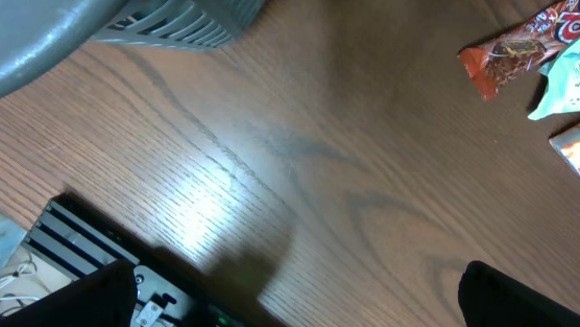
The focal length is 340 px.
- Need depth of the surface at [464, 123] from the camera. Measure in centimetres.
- 32.4 centimetres
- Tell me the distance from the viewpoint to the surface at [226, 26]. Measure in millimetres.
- 211 millimetres
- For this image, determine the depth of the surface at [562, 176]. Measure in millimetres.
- 330 millimetres
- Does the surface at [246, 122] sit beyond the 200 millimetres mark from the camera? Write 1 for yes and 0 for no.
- 1
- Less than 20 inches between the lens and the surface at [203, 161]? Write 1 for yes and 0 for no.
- 1
